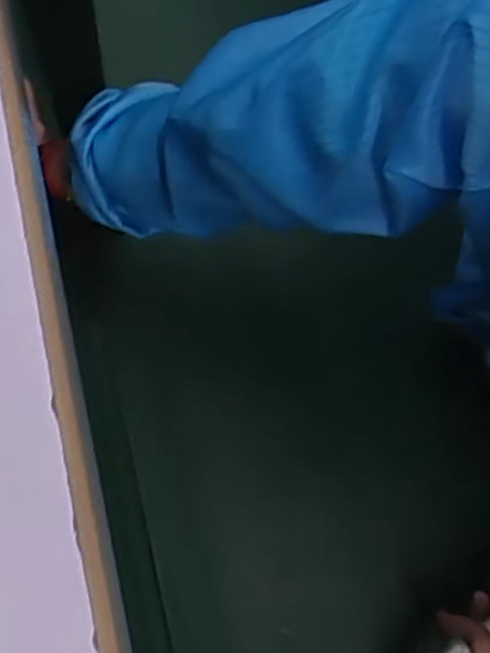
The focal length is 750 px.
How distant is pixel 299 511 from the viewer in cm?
73.1

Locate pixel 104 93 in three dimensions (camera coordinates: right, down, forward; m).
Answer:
(-0.099, -0.165, 0.506)

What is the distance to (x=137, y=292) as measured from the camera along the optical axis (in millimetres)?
694

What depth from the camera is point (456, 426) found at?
72.7cm

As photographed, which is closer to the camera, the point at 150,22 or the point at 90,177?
the point at 90,177

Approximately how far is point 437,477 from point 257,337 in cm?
20.1

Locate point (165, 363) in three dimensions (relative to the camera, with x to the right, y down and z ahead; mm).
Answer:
(-77, 33, 717)

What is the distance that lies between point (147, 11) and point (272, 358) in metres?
1.012

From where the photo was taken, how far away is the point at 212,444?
2.396 feet

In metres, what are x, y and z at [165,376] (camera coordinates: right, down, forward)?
(-0.077, 0.045, 0.719)

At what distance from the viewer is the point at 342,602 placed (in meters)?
0.713

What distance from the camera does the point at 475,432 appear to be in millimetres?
725

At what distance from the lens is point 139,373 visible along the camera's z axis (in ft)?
2.343

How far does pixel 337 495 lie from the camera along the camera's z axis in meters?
0.733

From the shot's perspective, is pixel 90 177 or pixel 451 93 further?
pixel 90 177

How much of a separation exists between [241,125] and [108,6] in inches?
50.81

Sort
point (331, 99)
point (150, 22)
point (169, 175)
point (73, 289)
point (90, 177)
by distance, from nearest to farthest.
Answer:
point (331, 99)
point (169, 175)
point (90, 177)
point (73, 289)
point (150, 22)

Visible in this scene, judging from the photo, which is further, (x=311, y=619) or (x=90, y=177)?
(x=311, y=619)

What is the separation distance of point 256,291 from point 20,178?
0.488m

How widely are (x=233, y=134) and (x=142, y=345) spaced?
1.228 feet

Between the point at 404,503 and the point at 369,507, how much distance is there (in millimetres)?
30

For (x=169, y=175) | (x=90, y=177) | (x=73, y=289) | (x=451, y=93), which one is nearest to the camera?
(x=451, y=93)

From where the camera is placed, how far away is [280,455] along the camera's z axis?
0.735m
